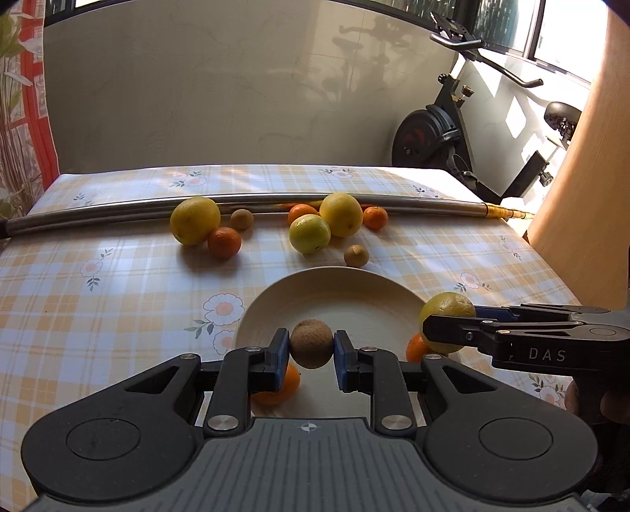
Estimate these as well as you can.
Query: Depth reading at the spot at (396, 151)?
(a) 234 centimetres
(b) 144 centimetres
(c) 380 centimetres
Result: (b)
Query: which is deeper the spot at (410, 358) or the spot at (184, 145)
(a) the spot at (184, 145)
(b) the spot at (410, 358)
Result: (a)
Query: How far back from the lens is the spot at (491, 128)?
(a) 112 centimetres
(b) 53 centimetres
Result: (a)
